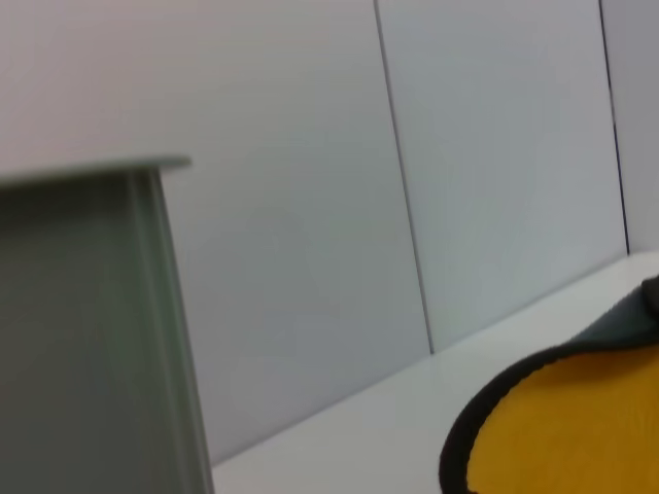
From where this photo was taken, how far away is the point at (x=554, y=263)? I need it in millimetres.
772 mm

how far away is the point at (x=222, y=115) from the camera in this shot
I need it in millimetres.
492 mm

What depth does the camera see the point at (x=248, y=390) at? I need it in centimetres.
52.5 cm

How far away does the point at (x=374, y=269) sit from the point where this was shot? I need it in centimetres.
59.9 cm

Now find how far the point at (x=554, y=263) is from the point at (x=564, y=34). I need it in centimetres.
27.3 cm

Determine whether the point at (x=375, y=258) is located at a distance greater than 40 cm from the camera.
yes

